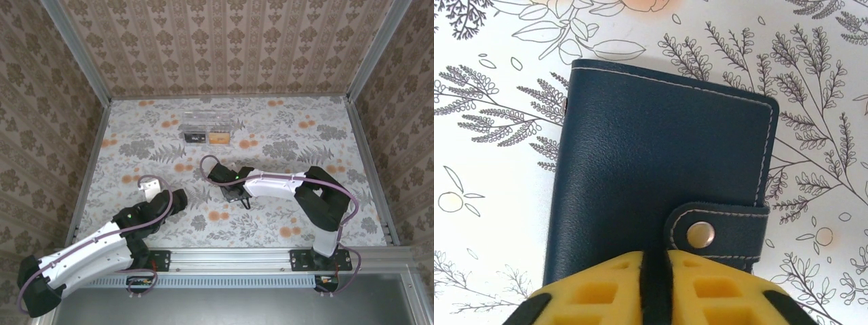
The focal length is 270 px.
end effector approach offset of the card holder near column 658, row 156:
1.9 cm
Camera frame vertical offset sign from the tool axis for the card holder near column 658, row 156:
up
